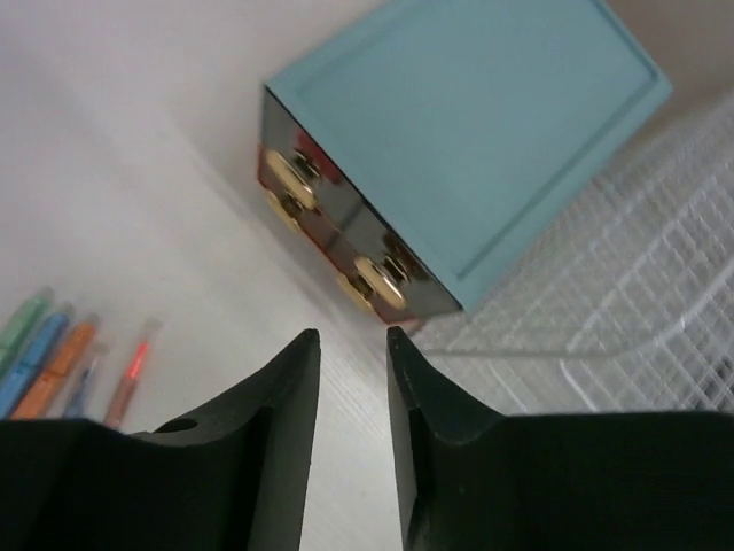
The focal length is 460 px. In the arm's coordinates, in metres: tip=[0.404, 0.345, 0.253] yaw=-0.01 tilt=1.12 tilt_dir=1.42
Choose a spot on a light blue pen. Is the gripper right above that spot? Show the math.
Light blue pen: at (24, 372)
Going straight down, the gripper lands at: (283, 365)
Gap right in the picture ≈ -0.169 m
Gap up in the picture ≈ -0.007 m
Picture right, in the arm's axes = (cos(yaw), sin(yaw)) = (cos(-0.01), sin(-0.01)) = (1.000, -0.010)
Picture up, in the arm's axes = (-sin(yaw), cos(yaw)) = (0.010, 1.000)
Move = gap right * picture right + gap up * picture up = -0.169 * (1.000, -0.010) + (-0.007) * (0.010, 1.000) = (-0.169, -0.005) m
Target = tip + move = (0.404, 0.345) + (-0.169, -0.005) = (0.235, 0.340) m
Distance to move = sqrt((-0.169)^2 + (-0.005)^2) = 0.169 m
Lined up (within 0.02 m)? 0.169 >= 0.02, so no
